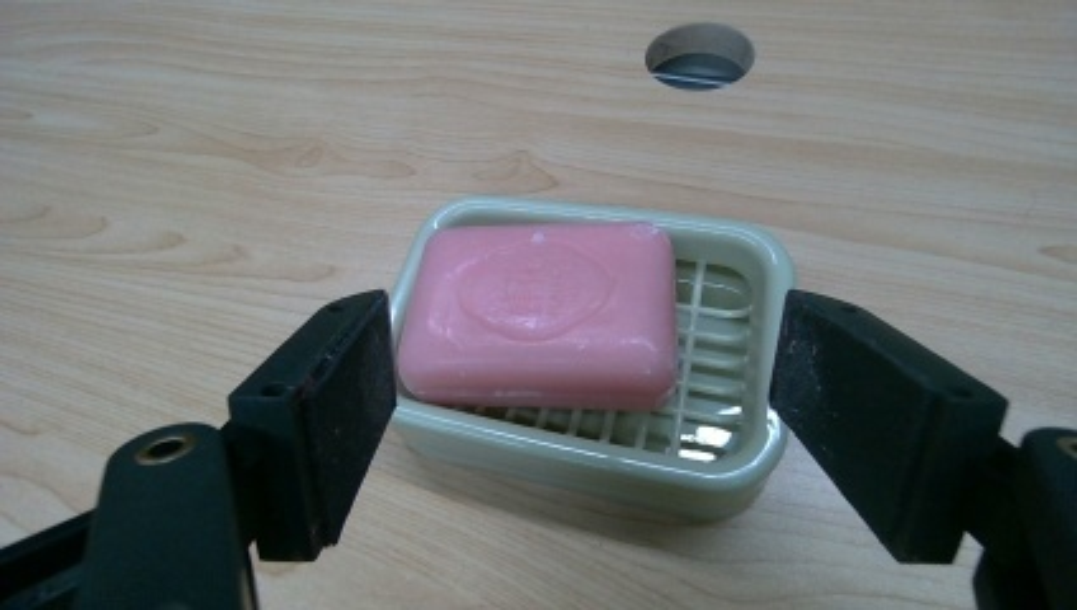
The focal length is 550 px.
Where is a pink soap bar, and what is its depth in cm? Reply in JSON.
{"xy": [542, 311], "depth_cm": 15.2}
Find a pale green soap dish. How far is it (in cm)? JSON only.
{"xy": [748, 270], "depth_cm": 17.1}
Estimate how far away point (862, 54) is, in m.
0.243
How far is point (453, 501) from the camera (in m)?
0.175
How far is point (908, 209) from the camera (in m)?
0.201
